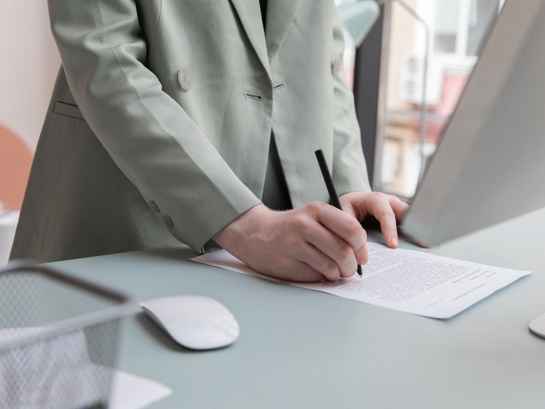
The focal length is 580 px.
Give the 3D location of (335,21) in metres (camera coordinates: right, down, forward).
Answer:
(0.14, -0.42, 1.33)

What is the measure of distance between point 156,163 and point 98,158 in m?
0.22

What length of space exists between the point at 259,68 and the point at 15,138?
1588 millimetres

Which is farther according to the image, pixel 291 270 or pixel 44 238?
pixel 44 238

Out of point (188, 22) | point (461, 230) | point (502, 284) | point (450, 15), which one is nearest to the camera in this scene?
point (461, 230)

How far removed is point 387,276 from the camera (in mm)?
775

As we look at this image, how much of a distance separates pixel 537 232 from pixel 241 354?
72cm

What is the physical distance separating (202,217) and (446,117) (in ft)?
1.54

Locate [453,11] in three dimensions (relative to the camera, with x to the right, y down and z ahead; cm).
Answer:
(187, -199, 600)

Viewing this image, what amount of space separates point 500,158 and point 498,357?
0.63 feet

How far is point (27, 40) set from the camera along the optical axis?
10.0ft

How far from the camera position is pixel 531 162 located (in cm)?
50

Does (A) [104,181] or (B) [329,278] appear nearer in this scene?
(B) [329,278]

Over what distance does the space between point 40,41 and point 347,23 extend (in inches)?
69.2

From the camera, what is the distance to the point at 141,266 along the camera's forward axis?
2.63ft

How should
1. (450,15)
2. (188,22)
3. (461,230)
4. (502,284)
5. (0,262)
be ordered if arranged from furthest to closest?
(450,15), (0,262), (188,22), (502,284), (461,230)

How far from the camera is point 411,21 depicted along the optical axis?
23.5 ft

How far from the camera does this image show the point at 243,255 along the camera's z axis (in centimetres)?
80

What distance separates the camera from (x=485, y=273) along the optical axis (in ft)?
2.59

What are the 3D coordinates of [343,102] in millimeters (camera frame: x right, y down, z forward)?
(164, -236, 1349)

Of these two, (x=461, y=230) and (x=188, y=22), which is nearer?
(x=461, y=230)

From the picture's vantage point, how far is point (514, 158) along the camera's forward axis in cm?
48

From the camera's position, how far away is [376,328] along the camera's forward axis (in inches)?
23.4
